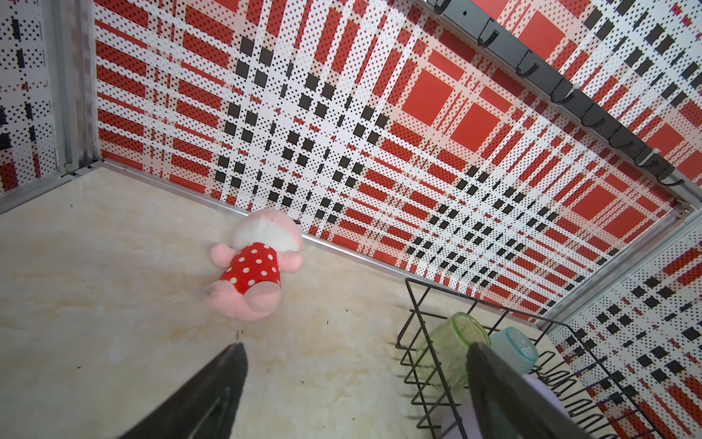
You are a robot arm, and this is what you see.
Q: If image x increased to the left instead, would the x of the pink plush minus the x of the frosted cup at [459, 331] be negative or positive?
A: positive
Q: To grab the pink plush from the side while staying clear of the frosted cup, approach from its right or left side, camera's view?
A: left
Q: Splitting the image down the middle, would the left piece hold less or more of the dish rack at [552, 369] than the right piece?
A: less
